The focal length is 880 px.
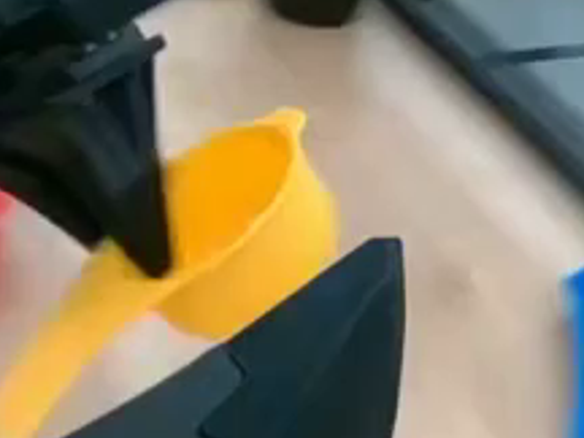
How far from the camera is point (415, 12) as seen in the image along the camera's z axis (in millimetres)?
683

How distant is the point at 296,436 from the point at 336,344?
0.012m

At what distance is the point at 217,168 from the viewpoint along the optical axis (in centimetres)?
31.1

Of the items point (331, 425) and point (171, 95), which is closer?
point (331, 425)

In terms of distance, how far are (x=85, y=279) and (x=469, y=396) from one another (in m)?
0.195

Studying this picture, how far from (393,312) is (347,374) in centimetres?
1.8

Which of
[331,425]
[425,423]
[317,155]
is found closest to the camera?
[331,425]

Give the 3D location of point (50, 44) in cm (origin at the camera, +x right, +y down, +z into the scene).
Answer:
(-6.8, -5.1, 26.7)

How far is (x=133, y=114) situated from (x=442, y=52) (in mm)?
410

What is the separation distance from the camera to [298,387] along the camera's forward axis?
0.070 meters

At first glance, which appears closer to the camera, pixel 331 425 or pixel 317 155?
pixel 331 425

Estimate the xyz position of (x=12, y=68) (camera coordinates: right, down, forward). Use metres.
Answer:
(-0.079, -0.044, 0.273)

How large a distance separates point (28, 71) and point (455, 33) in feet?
1.484

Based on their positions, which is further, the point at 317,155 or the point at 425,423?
the point at 317,155

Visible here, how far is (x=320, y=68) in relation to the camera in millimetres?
625

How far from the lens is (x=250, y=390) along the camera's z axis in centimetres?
7.0

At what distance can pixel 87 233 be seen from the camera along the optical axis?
30.5 cm

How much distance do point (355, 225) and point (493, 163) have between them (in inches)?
4.66

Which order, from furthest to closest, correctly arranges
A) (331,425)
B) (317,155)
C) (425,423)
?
1. (317,155)
2. (425,423)
3. (331,425)

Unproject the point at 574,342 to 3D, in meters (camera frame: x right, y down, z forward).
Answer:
(0.145, 0.064, 0.443)

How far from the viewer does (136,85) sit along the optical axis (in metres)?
0.297

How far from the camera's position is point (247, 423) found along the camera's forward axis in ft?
0.214

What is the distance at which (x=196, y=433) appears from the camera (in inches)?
2.53
